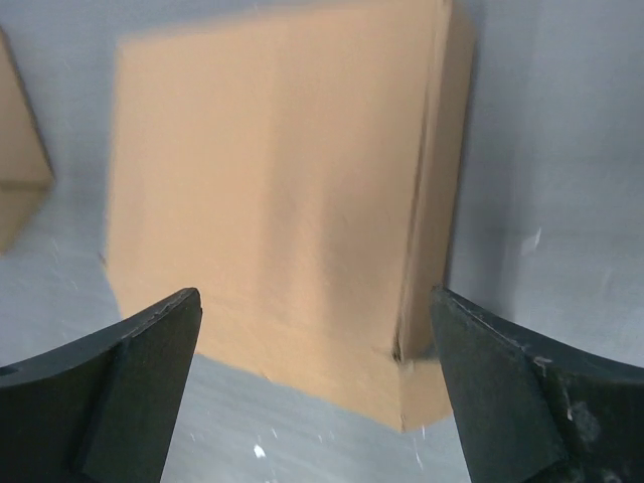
Could you estimate how far the box at (272,201) is from the camera in m? Round it. Use a full sentence.
=> The estimated depth of the box at (272,201) from the camera is 0.24 meters.
whats closer to the camera point (523,286) or point (540,454)
Use a full sentence.
=> Of point (523,286) and point (540,454), nearest the camera position is point (540,454).
what is distance of point (21,19) to the camera
[m] Round it. Tell me briefly.
=> The image puts point (21,19) at a depth of 0.52 meters.
Of point (396,468) and point (501,292), which is a longer way from the camera? Use a full sentence.
=> From the camera's viewpoint, the farther of point (396,468) and point (501,292) is point (396,468).
How far does the camera sit from point (552,311) in m? Round it. Use a full sentence.
=> From the viewpoint of this photo, point (552,311) is 0.22 meters away.
